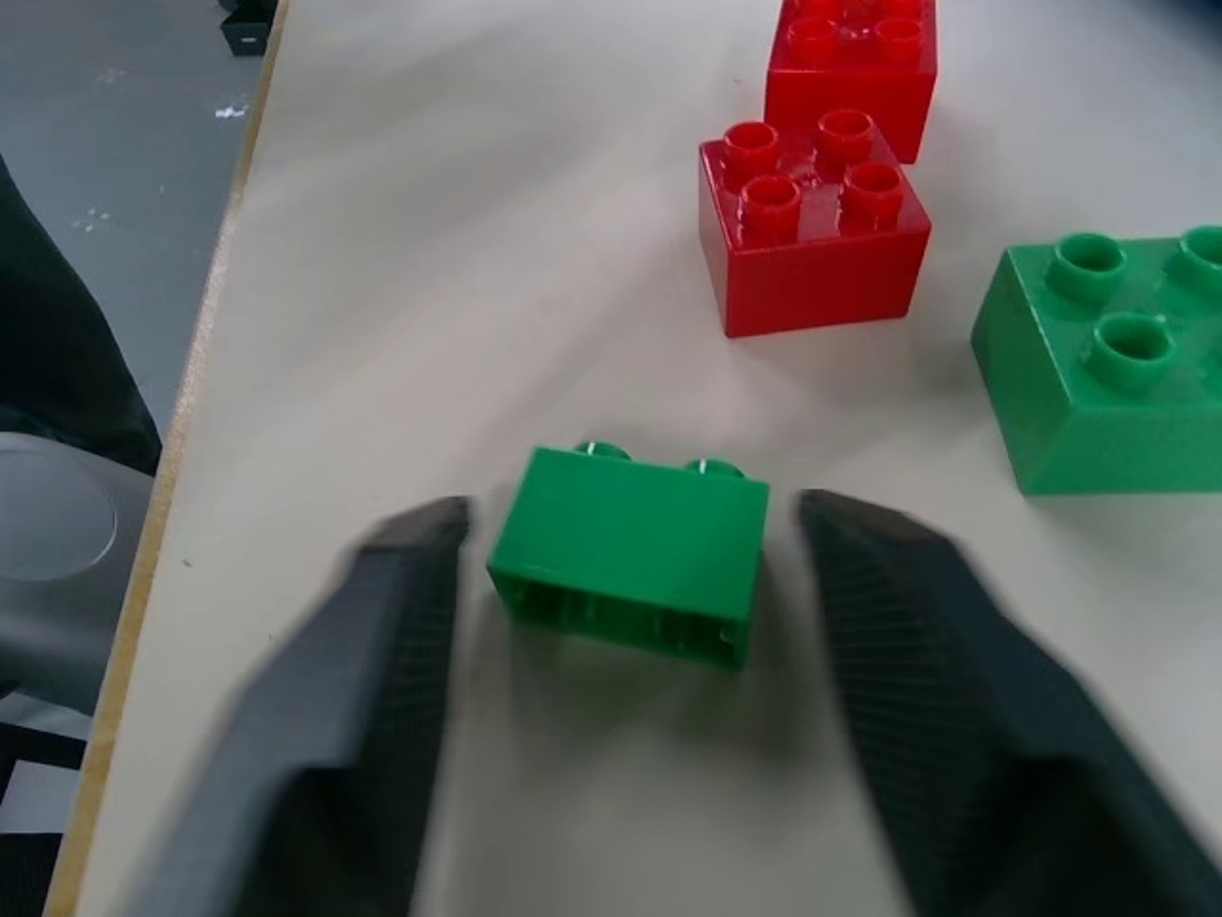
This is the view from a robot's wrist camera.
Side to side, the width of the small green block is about 0.031 metres.
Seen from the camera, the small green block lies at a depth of 0.091 metres.
